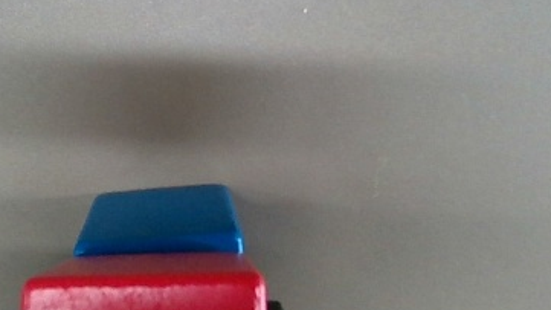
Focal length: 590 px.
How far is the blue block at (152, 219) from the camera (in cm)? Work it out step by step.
True span ≈ 4.7 cm
Edges: (85, 221), (235, 218)
Span in the image = √((235 − 85)² + (221 − 218)²) = 150 px
Distance = focal length × true span / span in the image = 590 × 4.7 / 150 = 18.5 cm
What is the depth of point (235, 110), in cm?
21.2
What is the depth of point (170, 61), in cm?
20.8
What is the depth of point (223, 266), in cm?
13.3
